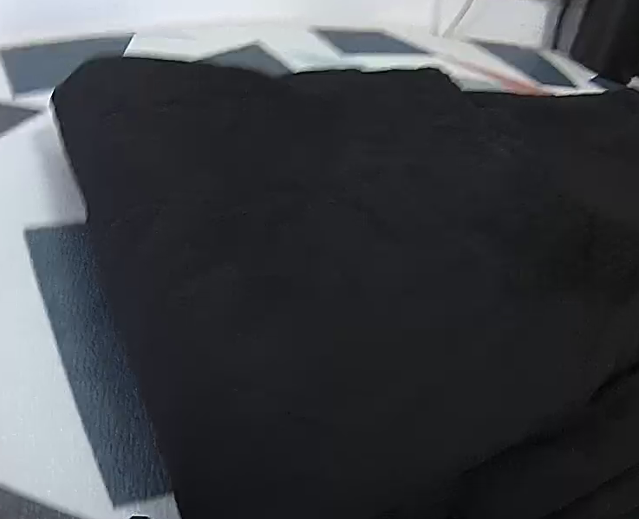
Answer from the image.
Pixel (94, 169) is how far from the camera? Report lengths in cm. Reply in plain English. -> Pixel (94, 169) has a depth from the camera of 25.7 centimetres.
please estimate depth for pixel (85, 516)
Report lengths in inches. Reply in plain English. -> The camera sees pixel (85, 516) at a depth of 6.7 inches.
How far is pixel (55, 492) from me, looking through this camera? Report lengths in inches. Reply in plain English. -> In this image, the depth of pixel (55, 492) is roughly 6.8 inches.
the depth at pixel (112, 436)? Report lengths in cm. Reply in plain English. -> From the lens, pixel (112, 436) is about 19.4 centimetres away.
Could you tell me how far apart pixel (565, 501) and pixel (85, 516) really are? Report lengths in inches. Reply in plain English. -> The vector from pixel (565, 501) to pixel (85, 516) has a length of 5.5 inches.
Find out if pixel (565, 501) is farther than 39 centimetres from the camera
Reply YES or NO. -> NO.
